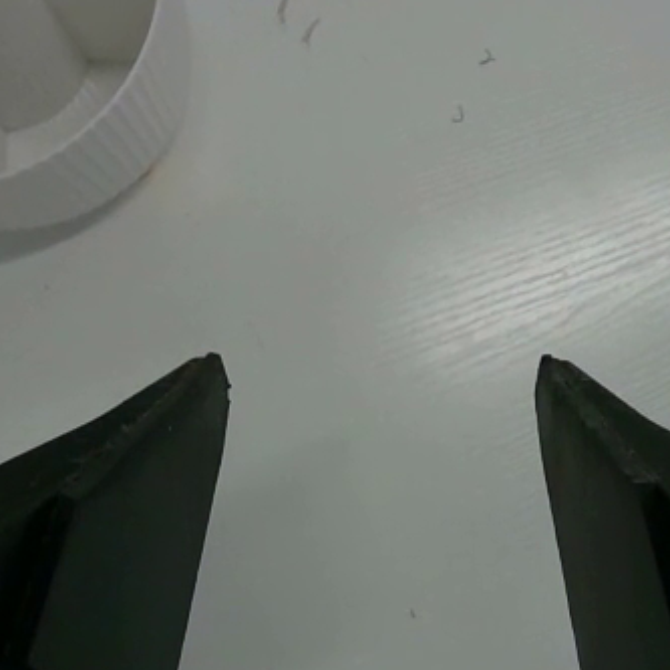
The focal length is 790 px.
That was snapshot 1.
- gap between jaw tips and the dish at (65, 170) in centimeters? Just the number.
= 16.7
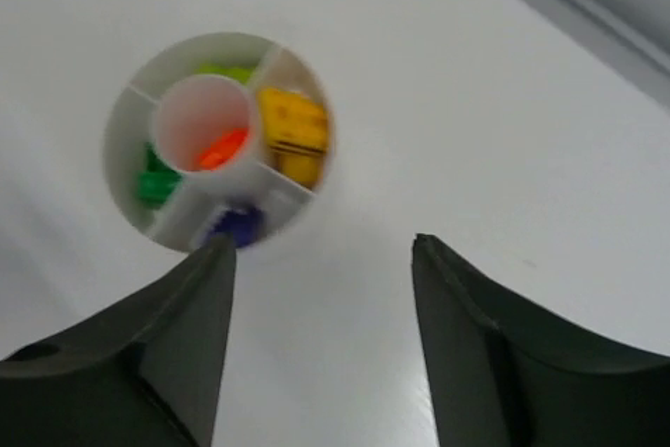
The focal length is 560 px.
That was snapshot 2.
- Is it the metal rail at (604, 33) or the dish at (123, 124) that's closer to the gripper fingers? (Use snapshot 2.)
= dish
